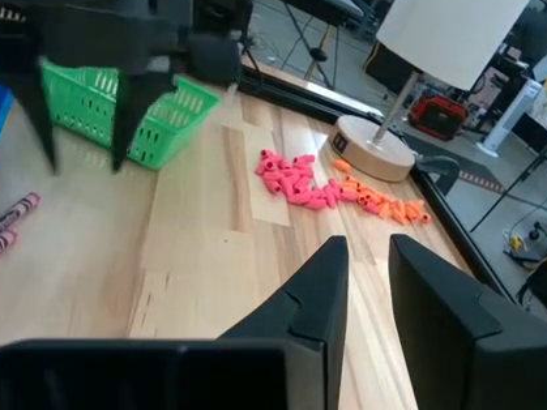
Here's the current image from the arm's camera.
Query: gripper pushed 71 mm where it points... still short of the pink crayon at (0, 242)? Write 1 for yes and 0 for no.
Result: 1
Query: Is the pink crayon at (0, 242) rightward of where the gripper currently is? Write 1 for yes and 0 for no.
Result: 0
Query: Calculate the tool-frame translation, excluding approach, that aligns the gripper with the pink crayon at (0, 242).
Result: 220 mm to the left / 75 mm down
